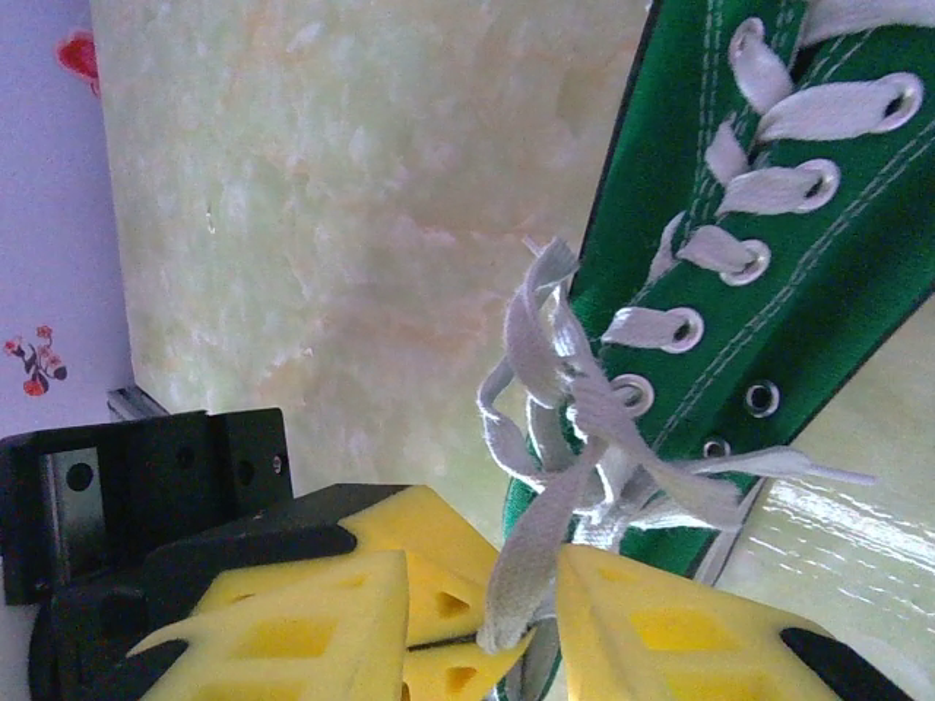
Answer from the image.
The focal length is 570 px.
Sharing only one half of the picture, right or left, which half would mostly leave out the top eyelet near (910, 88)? Left.
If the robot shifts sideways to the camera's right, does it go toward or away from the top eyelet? Toward.
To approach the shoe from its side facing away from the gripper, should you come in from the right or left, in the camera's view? Right.
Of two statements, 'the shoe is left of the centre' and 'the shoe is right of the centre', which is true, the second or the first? The second.
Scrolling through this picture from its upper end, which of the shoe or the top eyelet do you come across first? The top eyelet.
